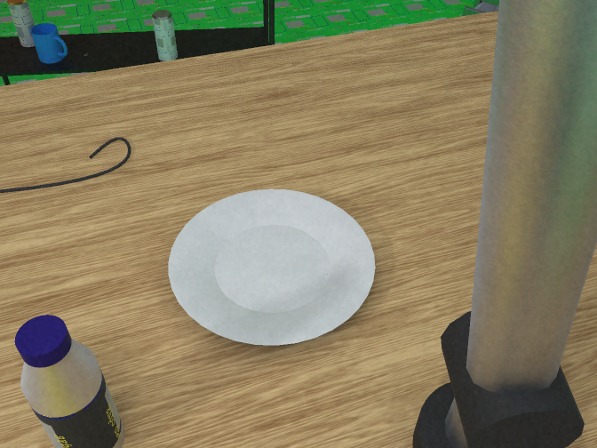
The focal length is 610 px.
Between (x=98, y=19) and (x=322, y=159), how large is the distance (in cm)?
215.7

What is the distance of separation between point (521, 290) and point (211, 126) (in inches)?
21.36

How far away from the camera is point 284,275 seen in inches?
23.34

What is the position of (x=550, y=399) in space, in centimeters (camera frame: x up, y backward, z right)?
(-10.2, -35.4, 14.6)

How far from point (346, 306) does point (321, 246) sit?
0.279ft

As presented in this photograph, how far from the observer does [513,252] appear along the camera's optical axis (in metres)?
0.275

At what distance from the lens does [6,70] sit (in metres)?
1.672

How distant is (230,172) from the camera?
0.704m

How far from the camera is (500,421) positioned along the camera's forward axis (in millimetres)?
355

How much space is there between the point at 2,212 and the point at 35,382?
0.328 metres

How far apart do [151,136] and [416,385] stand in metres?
0.436

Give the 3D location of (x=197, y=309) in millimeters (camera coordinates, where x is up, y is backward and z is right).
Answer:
(-77, -550, -90)

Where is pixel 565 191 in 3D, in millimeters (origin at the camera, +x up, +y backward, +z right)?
(13, -241, 105)

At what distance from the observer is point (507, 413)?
353mm

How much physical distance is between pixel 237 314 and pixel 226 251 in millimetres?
83

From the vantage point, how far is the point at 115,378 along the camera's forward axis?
516mm

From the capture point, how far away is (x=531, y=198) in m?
0.248

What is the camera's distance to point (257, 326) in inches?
21.31
